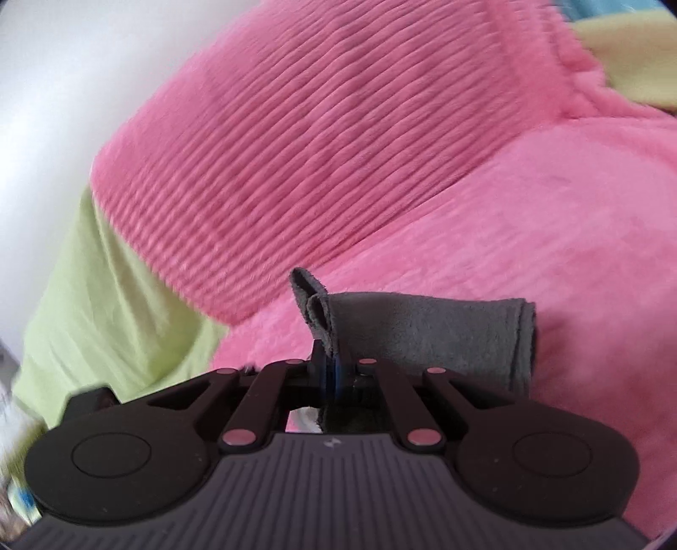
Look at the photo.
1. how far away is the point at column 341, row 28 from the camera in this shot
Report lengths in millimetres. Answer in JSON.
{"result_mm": 342}
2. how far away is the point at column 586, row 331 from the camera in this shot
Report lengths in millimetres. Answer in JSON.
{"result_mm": 167}
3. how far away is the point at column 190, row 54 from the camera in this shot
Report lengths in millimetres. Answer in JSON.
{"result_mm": 503}
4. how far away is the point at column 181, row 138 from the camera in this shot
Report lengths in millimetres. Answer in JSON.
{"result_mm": 405}
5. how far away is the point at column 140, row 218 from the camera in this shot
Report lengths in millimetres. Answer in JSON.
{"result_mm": 449}
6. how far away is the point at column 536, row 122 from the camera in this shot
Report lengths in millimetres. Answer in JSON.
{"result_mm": 383}
